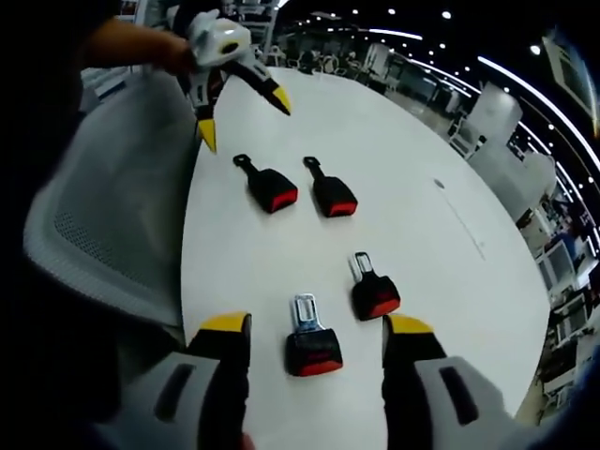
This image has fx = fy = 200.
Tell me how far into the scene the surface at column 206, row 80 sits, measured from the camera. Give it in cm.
18.2 centimetres.

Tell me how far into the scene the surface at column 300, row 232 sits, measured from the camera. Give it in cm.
26.3 centimetres.

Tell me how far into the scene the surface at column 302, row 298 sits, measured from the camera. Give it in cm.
20.9 centimetres.

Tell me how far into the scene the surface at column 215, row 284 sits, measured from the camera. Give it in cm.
19.6 centimetres.

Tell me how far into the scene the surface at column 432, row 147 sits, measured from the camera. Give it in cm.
68.6 centimetres.

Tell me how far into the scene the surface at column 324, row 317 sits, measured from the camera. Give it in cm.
20.2 centimetres.

